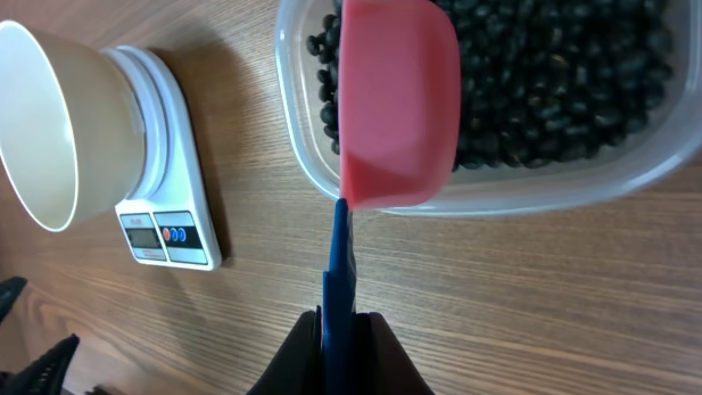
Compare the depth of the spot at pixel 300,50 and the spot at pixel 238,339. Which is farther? spot at pixel 238,339
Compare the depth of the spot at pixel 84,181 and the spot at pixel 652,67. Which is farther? spot at pixel 84,181
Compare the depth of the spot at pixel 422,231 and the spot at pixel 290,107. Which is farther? spot at pixel 422,231
